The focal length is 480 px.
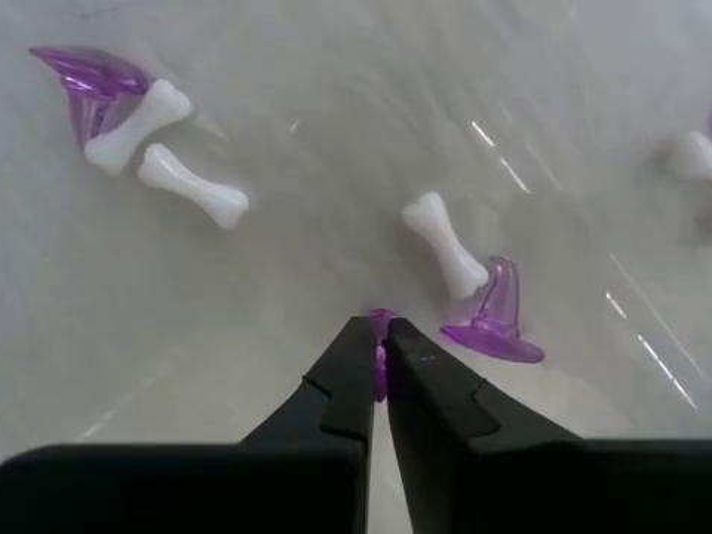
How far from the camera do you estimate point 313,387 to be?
7.3 centimetres

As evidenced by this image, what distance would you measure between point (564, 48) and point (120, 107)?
0.096 metres

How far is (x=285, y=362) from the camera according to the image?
121 millimetres

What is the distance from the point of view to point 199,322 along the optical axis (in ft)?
0.388

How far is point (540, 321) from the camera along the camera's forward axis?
4.61 inches

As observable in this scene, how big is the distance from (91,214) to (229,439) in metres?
0.066

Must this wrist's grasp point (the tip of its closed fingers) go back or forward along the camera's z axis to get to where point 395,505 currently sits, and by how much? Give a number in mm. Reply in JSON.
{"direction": "forward", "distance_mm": 21}

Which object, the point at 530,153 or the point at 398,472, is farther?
the point at 398,472

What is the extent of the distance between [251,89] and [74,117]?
40mm

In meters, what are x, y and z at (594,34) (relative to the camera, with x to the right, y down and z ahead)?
(0.050, -0.048, 0.101)

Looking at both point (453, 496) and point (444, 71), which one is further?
point (444, 71)

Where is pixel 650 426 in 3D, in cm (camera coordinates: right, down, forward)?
(7.5, 4.0, 12.4)

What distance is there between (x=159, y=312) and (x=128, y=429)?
35 millimetres

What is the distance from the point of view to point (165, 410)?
0.408 feet

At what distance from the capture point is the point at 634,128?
106 mm

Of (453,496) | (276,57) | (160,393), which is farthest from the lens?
(160,393)

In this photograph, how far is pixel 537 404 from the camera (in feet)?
0.402

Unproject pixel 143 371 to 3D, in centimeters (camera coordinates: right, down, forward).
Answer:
(-5.4, 2.7, 12.2)

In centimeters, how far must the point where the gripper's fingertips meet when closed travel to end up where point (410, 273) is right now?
1.8

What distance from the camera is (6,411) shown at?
12.5 centimetres

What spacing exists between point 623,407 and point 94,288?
0.442 ft

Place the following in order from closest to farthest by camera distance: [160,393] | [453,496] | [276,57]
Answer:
[453,496], [276,57], [160,393]

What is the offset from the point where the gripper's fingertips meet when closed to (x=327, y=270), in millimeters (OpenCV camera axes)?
(-15, -17, 5)

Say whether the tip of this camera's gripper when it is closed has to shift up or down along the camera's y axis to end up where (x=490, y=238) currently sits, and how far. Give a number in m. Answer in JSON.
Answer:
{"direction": "up", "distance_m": 0.024}

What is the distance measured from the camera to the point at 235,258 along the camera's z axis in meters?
0.114

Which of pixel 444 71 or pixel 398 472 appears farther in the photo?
pixel 398 472

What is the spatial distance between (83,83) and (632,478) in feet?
0.388
